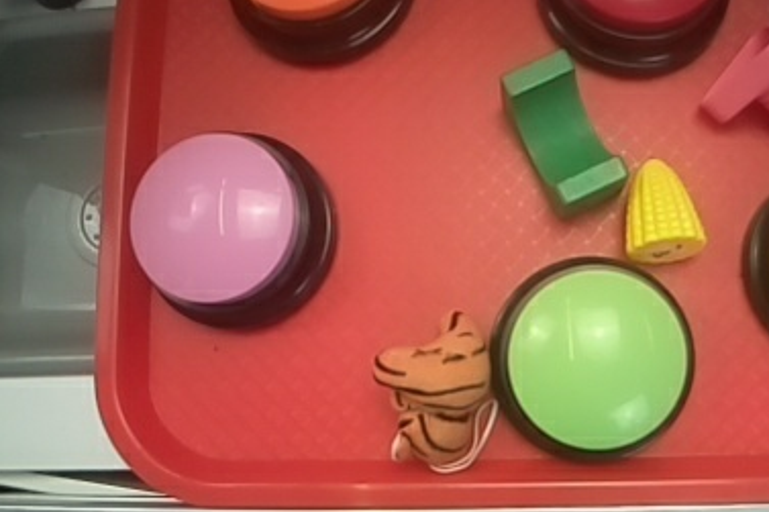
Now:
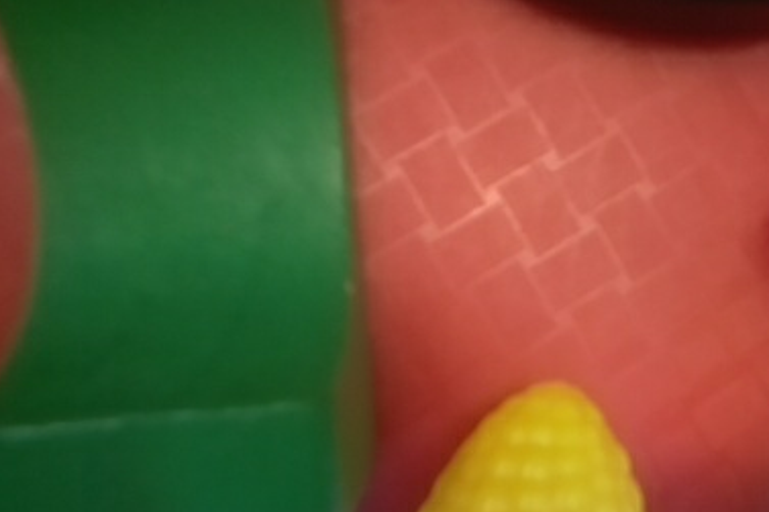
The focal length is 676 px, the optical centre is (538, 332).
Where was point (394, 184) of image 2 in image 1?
[600, 129]
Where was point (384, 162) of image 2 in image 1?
[596, 125]
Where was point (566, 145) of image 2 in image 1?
[637, 110]
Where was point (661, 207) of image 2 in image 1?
[665, 117]
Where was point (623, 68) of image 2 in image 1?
[646, 87]
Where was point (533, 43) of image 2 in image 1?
[623, 88]
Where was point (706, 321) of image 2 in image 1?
[685, 141]
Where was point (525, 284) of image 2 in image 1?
[637, 144]
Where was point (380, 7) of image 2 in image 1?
[585, 90]
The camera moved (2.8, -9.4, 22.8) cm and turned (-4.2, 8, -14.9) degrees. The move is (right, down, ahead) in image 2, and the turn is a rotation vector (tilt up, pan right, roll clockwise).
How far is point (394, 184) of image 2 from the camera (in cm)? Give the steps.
Match in image 1: (600, 129)
Lens distortion: small
Without the rotation = (600, 129) rotated by (4.2, -8, 14.9) degrees = (564, 87)
Disparity in x = 564 - 394 = 170 px
Pixels from centre = 564 - 538 = 26 px
Depth = (focal length * move right - pixels from centre * move ahead) / disparity = (676 * 2.8 - 26 * 22.8) / 170 = (1892.8 - 592.8) / 170 = 1300 / 170 = 7.6 cm
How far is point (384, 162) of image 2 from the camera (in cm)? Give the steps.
Match in image 1: (596, 125)
Lens distortion: small
Without the rotation = (596, 125) rotated by (4.2, -8, 14.9) degrees = (561, 82)
Disparity in x = 561 - 384 = 177 px
Pixels from centre = 561 - 538 = 23 px
Depth = (focal length * move right - pixels from centre * move ahead) / disparity = (676 * 2.8 - 23 * 22.8) / 177 = (1892.8 - 524.4) / 177 = 1368.4 / 177 = 7.7 cm
